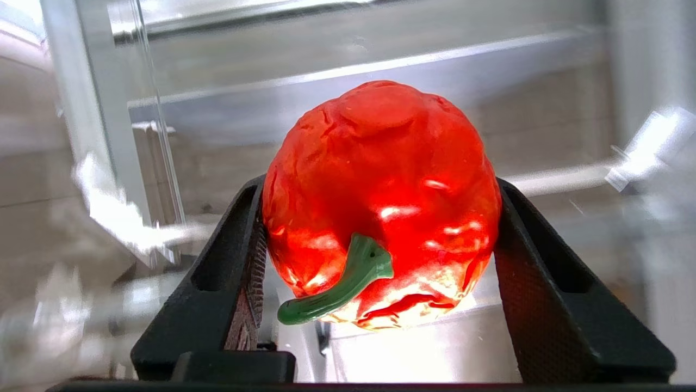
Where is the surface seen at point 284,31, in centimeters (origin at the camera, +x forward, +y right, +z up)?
(33.1, -6.1, 15.9)

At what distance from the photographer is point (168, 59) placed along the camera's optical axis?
0.33m

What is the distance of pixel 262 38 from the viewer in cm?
33.2

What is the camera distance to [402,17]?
1.052 feet

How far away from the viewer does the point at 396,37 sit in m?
0.32

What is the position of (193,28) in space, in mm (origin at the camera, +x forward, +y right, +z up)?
(327, -147, 160)

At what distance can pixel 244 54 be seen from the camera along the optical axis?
33.4cm

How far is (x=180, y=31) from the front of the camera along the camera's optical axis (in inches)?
12.93

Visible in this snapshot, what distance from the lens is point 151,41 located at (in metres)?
0.33

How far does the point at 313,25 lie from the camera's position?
33.0 cm

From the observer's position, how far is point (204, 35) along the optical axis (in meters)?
0.33

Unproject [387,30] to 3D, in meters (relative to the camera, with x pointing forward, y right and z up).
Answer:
(0.323, 0.036, 0.155)

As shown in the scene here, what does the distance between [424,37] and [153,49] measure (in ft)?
0.84
